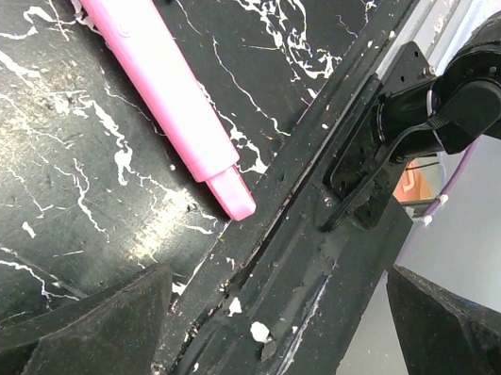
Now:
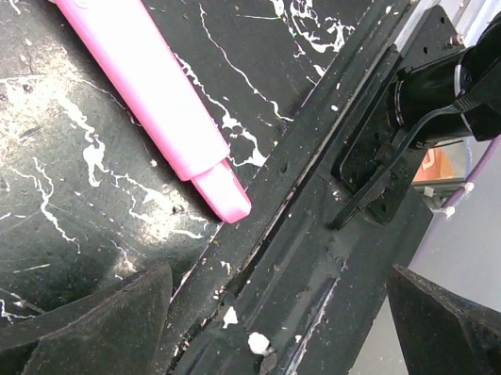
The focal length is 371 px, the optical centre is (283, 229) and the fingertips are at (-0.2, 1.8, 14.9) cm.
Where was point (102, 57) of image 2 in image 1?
[137, 76]
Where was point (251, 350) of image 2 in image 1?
[253, 338]
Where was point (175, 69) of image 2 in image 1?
[196, 87]
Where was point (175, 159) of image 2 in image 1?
[193, 162]
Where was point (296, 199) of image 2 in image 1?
[292, 204]
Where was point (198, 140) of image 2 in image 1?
[214, 147]
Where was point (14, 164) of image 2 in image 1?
[58, 163]
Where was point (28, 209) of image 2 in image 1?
[68, 202]
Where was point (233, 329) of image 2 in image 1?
[237, 317]
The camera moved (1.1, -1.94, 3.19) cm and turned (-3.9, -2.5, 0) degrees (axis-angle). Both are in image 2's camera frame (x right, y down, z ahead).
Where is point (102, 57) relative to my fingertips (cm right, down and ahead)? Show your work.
Match in image 1: (137, 76)
Lens distortion: small
Without the rotation = (137, 76) rotated by (3.9, 2.5, 0) degrees = (151, 48)
Parallax in x = 151 - 102 = 49 px
Pixels from centre = 151 - 283 = -132 px
Depth = (focal length × move right - pixels from centre × move ahead) / parallax = (371 × 1.1 - (-132) × 3.19) / 49 = (408.1 - (-421.08)) / 49 = 829.18 / 49 = 16.9 cm
Right of the camera ≈ -8.4 cm
Down from the camera ≈ -8.0 cm
Offset = (right, down, depth) - fingertips = (-8.4, -8.0, 16.9) - (-0.2, 1.8, 14.9) = (-8.2, -9.8, 2.0) cm
Between the fingers? no
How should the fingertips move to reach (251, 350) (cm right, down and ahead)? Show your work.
Match in image 1: (253, 338)
Lens distortion: small
Without the rotation = (253, 338) rotated by (3.9, 2.5, 0) degrees = (270, 311)
Parallax in y = 311 - 350 = -39 px
Pixels from centre = 311 - 229 = 82 px
Depth = (focal length × move down - pixels from centre × move ahead) / parallax = (371 × (-1.94) - 82 × 3.19) / (-39) = (-719.74 - 261.58) / (-39) = -981.32 / (-39) = 25.2 cm
Right of the camera = (x - centre x) × depth / focal length = (251 - 283) × 25.2 / 371 = -2.2 cm
Down from the camera = (y - centre y) × depth / focal length = (350 - 229) × 25.2 / 371 = 8.2 cm
Offset = (right, down, depth) - fingertips = (-2.2, 8.2, 25.2) - (-0.2, 1.8, 14.9) = (-2.0, 6.4, 10.3) cm
Between the fingers? no
